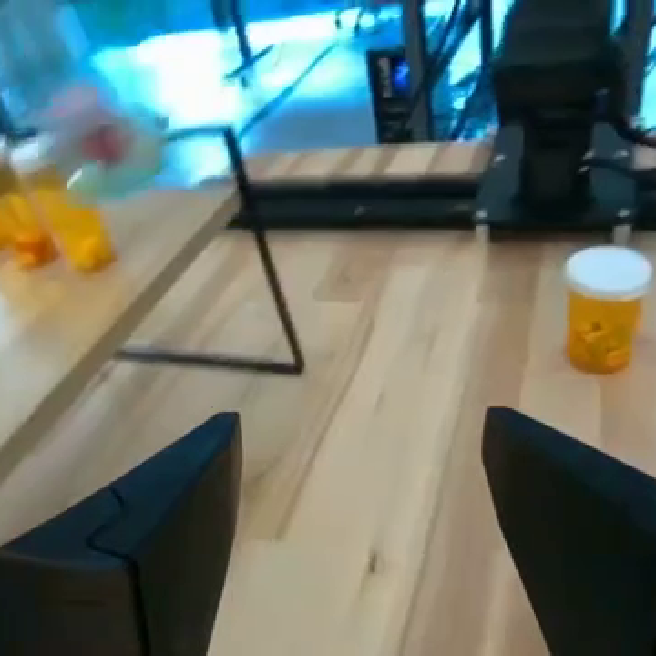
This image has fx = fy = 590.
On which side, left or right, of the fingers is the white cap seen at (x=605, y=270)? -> Right.
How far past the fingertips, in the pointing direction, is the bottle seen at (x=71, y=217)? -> ~7.3 in.
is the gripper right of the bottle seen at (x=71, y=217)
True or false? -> True.
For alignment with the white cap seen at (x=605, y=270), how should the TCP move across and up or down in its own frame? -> Right by 6.3 in; down by 1.0 in.
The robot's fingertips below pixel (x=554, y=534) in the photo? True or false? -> False.
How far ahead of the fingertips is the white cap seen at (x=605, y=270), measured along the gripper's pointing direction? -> ~9.2 in.
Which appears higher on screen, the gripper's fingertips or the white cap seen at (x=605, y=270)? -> The white cap seen at (x=605, y=270).
